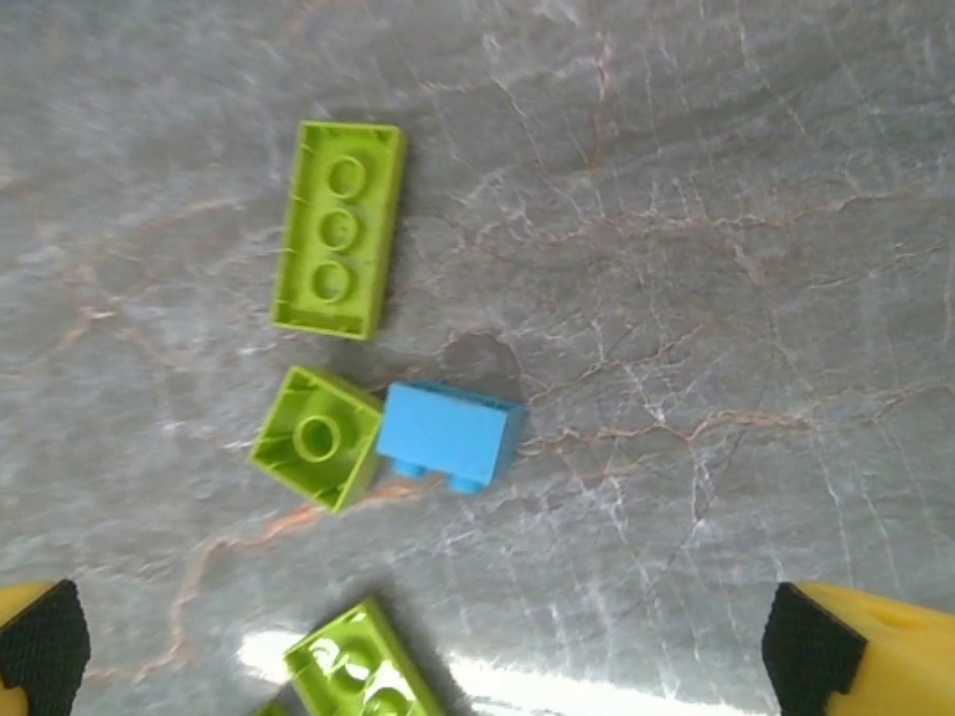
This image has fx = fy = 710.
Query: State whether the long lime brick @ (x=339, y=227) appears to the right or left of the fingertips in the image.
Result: left
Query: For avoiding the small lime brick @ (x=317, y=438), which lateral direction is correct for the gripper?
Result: right
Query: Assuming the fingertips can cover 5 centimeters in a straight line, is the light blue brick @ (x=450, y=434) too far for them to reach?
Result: Yes
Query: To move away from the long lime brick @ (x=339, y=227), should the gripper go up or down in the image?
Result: down
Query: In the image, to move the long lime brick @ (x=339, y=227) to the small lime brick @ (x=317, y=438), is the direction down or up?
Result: down
